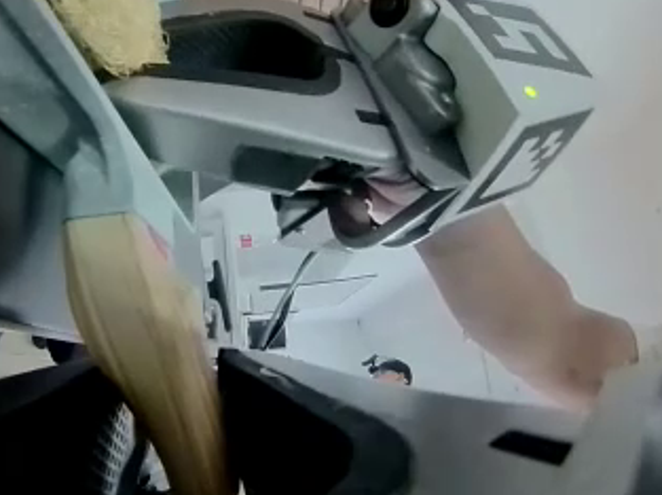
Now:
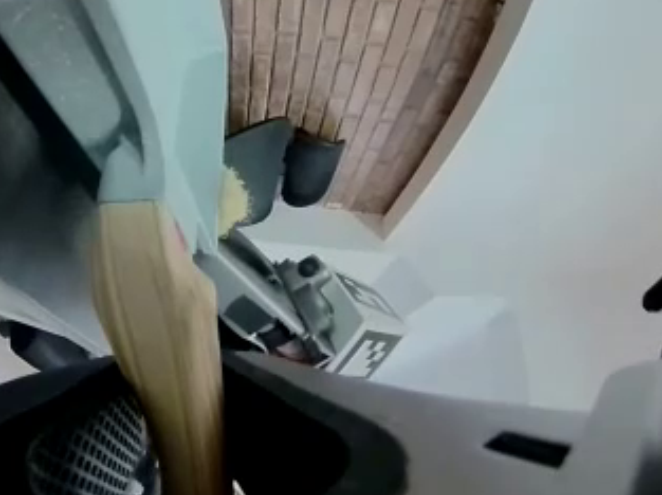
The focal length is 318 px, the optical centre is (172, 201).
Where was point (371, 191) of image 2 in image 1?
hidden
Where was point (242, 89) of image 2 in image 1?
hidden
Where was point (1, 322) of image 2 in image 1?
[34, 339]
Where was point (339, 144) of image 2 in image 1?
hidden
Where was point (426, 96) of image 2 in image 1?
hidden
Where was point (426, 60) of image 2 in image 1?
out of view
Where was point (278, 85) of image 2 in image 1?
hidden
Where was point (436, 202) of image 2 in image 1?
hidden
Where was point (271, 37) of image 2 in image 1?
out of view
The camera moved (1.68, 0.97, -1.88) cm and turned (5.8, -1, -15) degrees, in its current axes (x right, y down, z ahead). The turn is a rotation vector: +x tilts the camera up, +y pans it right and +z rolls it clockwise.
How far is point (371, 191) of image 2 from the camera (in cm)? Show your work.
Same point in image 1: hidden, so can't triangulate
Depth ≈ 112.2 cm
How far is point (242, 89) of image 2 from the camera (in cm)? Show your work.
Same point in image 1: hidden, so can't triangulate
Depth ≈ 91.5 cm
